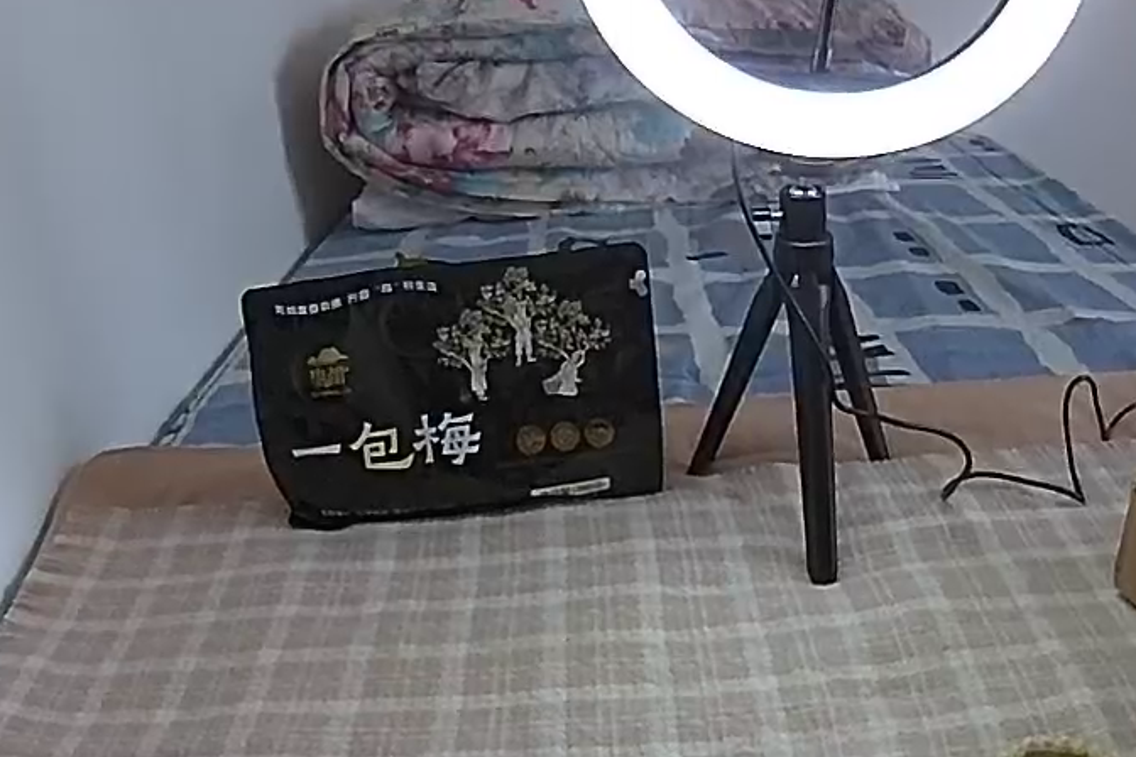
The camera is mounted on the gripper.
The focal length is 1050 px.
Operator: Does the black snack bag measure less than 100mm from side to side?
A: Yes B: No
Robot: B
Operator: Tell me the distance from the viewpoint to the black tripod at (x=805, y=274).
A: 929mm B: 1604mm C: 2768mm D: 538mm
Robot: D
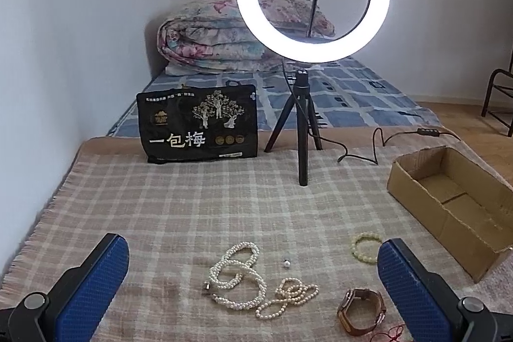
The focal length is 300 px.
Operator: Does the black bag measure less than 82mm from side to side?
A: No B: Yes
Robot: A
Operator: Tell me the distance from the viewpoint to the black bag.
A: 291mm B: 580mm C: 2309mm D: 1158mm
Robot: B
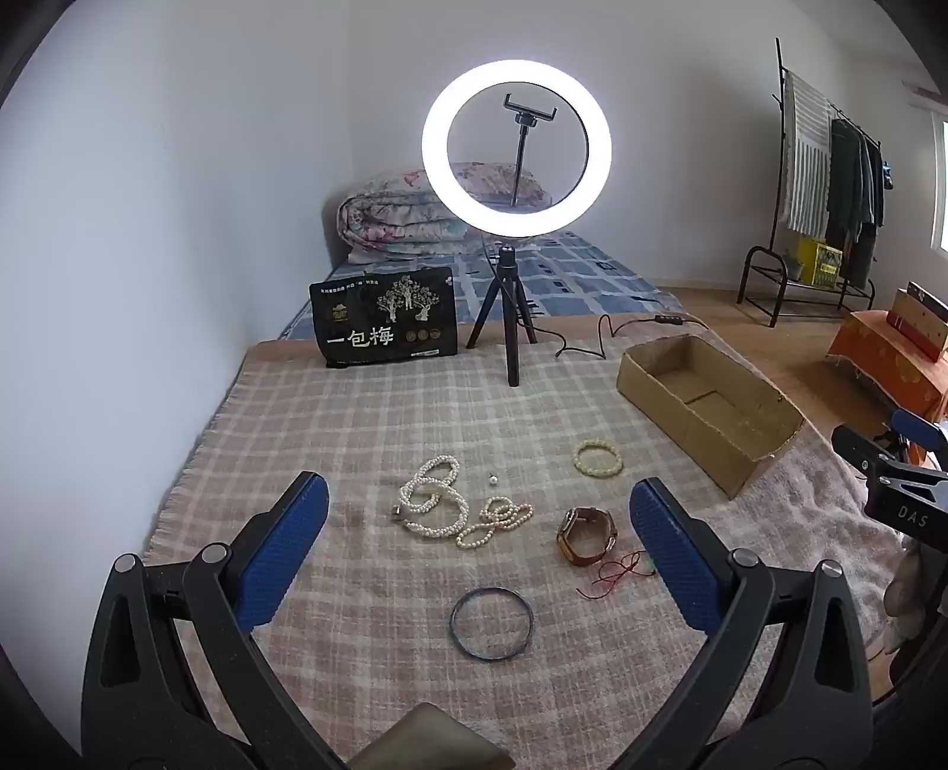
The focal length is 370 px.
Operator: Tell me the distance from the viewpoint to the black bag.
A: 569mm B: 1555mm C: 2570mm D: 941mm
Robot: A
